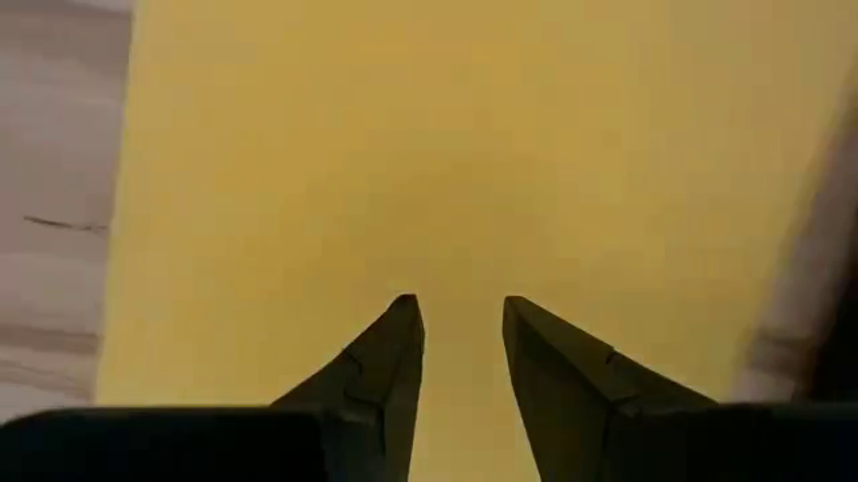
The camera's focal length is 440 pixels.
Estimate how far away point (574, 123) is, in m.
0.154
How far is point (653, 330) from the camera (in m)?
0.169
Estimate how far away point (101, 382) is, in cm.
17.4
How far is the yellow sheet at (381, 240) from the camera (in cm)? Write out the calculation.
Real size: about 25.8 cm
Endpoints: (111, 240), (788, 240)
Size in the image = 788 - 111 = 677 px
Distance from the camera = focal length * real size / size in the image = 440 * 25.8 / 677 = 16.8 cm
